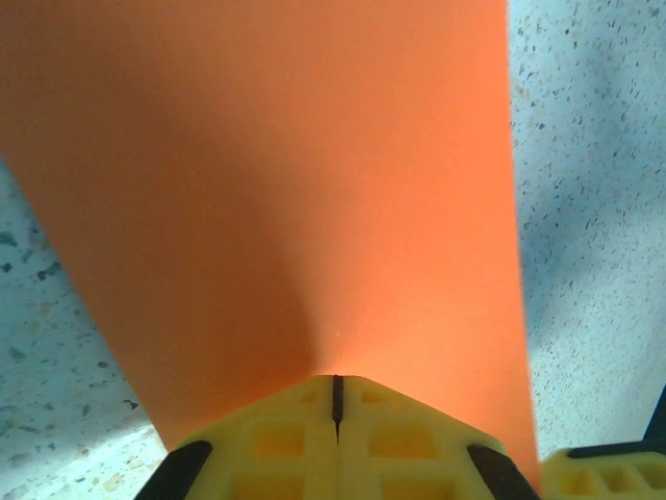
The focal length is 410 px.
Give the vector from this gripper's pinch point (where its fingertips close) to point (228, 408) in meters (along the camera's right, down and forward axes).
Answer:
(-0.027, 0.004, 0.005)

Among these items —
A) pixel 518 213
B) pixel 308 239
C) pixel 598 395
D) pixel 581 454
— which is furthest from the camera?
pixel 598 395

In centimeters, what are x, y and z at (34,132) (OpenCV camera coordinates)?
(-4.7, -1.8, 6.3)

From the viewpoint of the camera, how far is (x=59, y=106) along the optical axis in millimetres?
64

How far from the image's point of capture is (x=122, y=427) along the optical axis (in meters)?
0.085

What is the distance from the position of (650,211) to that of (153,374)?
30.4 centimetres

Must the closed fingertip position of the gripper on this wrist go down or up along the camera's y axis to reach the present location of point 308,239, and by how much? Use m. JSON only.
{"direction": "up", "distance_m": 0.037}

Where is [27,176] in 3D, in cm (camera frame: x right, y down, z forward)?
(-4.9, -1.2, 6.4)

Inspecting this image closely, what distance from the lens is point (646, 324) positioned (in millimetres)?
346

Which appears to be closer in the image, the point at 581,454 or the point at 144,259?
the point at 144,259

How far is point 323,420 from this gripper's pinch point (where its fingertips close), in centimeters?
2.3

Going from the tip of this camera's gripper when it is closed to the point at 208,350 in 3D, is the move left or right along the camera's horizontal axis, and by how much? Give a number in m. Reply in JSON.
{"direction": "left", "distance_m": 0.029}

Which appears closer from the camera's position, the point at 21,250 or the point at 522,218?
the point at 21,250

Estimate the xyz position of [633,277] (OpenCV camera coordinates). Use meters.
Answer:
(0.209, 0.020, 0.278)

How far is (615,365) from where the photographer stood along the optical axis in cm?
32.1

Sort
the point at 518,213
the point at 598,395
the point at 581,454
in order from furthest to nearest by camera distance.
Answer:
1. the point at 598,395
2. the point at 518,213
3. the point at 581,454

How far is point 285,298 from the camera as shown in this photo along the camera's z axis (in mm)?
101

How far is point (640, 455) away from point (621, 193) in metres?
0.146

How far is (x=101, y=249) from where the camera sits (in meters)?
0.073

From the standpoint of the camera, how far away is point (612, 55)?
6.56 inches

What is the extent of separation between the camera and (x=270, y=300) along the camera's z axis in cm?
9.9

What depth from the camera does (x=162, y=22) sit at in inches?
2.72

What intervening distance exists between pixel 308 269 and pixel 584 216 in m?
0.162

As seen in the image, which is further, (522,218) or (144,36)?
(522,218)

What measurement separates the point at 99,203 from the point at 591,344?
297 mm

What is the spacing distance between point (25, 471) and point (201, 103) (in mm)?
77

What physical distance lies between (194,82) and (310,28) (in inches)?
1.12
